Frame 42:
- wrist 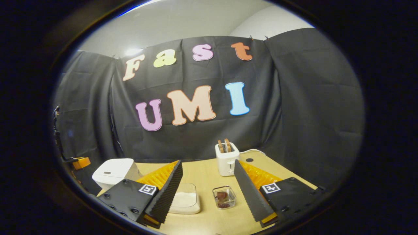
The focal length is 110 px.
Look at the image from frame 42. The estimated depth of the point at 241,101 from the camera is 83.8 cm.
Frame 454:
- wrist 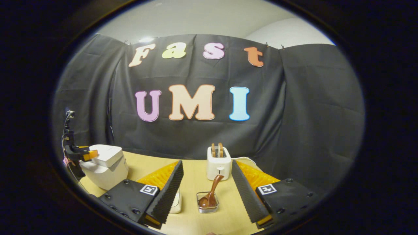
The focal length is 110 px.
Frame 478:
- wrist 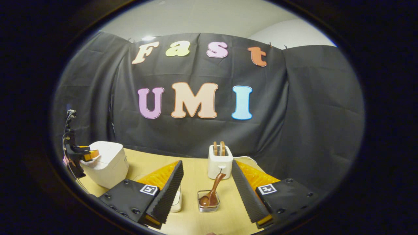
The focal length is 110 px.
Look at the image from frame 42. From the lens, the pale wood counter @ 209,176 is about 56.4 cm away.
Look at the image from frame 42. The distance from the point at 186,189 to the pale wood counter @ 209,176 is 18.9 cm.
